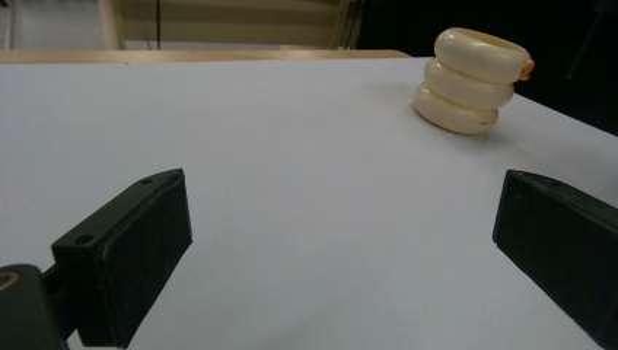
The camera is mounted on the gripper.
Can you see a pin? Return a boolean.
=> False
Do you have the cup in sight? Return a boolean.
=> True
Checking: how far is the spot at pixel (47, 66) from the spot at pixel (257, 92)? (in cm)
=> 20 centimetres
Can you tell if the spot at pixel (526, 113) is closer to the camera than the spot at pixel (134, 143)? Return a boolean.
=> False
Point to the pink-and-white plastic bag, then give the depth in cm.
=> Not in frame
